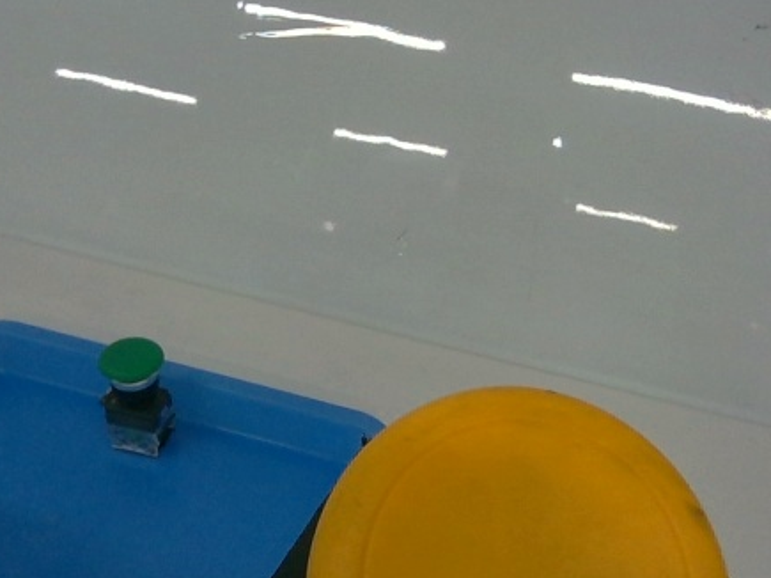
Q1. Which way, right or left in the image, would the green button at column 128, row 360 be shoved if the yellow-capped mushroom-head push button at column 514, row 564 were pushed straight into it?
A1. left

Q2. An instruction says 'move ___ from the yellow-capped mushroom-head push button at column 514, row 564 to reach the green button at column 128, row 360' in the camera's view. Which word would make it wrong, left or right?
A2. right

